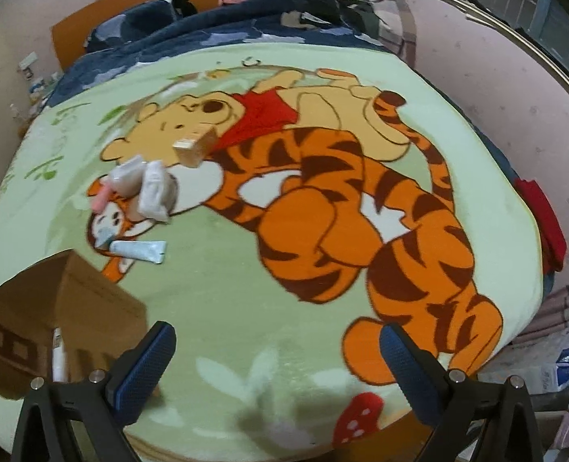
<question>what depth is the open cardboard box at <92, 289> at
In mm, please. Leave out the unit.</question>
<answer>200</answer>
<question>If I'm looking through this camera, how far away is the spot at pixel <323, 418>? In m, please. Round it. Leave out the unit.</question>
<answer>0.25</answer>
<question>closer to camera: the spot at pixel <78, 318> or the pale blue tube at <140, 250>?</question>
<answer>spot at pixel <78, 318></answer>
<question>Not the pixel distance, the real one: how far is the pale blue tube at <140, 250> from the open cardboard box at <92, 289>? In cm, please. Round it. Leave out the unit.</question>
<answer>14</answer>
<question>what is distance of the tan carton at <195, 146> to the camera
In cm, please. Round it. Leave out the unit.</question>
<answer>39</answer>
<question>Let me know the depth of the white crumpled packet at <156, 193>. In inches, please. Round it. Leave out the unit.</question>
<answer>13</answer>
